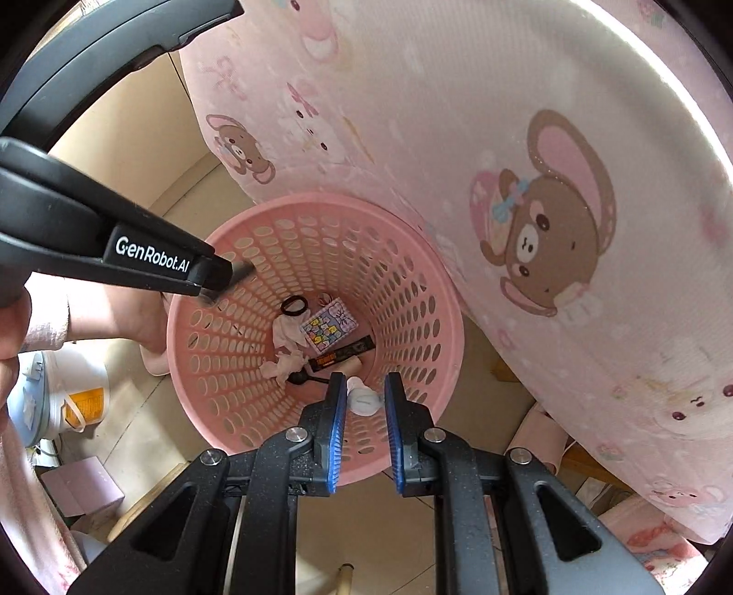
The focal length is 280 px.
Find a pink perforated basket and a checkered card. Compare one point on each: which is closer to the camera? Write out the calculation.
Pink perforated basket: pixel (412, 293), depth ≈ 27.6 cm
Checkered card: pixel (328, 326), depth ≈ 40.1 cm
Comparison: 27.6 < 40.1
Closer: pink perforated basket
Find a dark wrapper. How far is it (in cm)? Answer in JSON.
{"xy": [341, 355], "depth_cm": 41.0}
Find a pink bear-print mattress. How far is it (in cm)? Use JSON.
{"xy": [504, 137], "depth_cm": 5.9}
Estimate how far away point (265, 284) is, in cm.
33.2
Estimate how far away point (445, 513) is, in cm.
4.9
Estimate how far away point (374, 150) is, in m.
0.13
